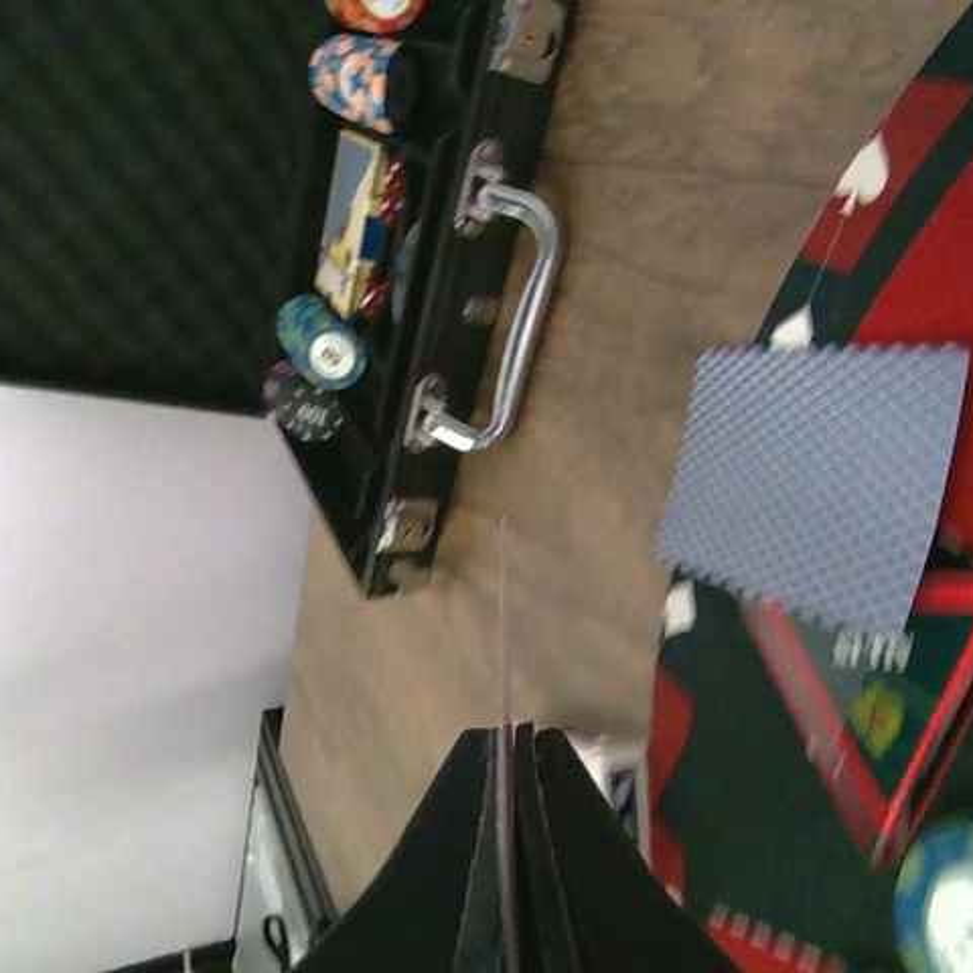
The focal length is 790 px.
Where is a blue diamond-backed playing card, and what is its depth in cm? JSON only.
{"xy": [807, 495], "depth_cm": 18.8}
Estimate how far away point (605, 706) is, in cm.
27.1
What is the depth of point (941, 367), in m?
0.16
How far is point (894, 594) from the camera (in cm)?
16.3
